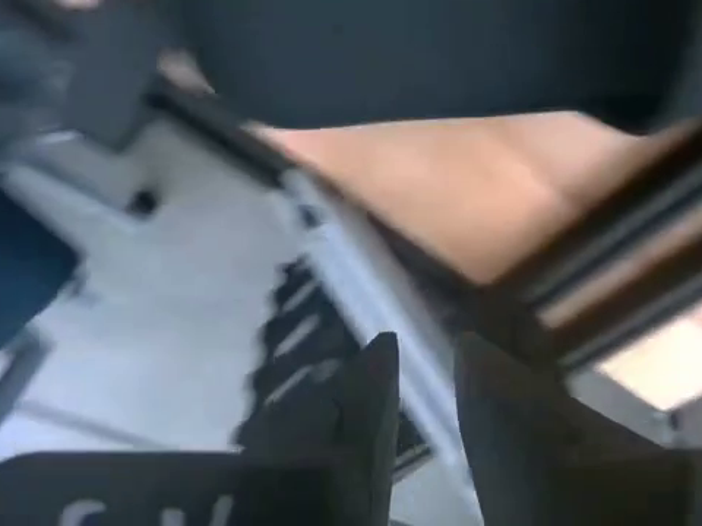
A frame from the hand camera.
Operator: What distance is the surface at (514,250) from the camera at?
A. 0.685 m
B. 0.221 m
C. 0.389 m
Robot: B
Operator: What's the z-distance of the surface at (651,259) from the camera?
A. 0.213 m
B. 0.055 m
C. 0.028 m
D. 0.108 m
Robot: A
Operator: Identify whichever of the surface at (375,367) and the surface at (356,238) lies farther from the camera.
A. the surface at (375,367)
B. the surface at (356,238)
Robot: B
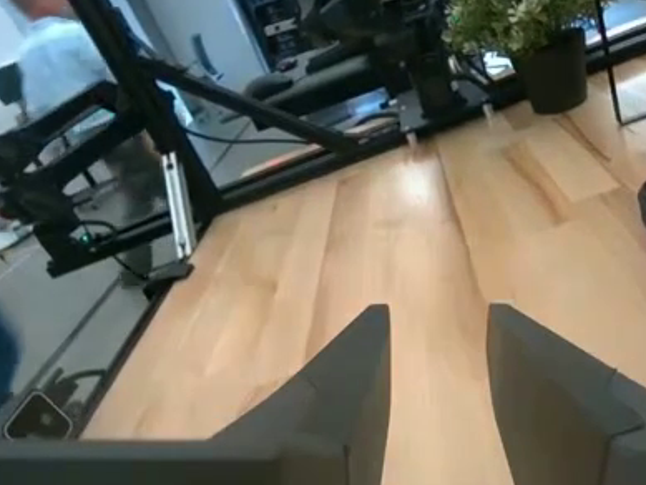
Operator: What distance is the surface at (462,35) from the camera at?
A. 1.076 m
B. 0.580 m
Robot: B
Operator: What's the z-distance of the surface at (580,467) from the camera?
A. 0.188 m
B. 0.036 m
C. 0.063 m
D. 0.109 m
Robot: C
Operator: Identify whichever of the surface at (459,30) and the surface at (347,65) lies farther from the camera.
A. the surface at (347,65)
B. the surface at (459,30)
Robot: A
